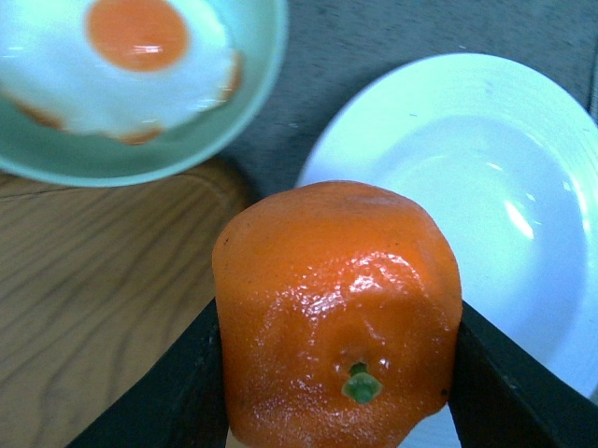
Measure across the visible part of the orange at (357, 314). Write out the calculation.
Physical size ≈ 5.2 cm
Endpoints: (220, 328), (460, 304)
Apparent size = sqrt((460 - 220)^2 + (328 - 304)^2) = 241 px
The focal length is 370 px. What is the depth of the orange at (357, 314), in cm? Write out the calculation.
Depth = focal length * physical size / apparent size = 370 * 5.2 / 241 = 8.0 cm
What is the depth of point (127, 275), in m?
0.165
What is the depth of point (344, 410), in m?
0.076
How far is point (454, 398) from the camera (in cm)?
8.4
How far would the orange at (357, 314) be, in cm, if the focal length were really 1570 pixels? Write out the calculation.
Depth = focal length * physical size / apparent size = 1570 * 5.2 / 241 = 33.9 cm
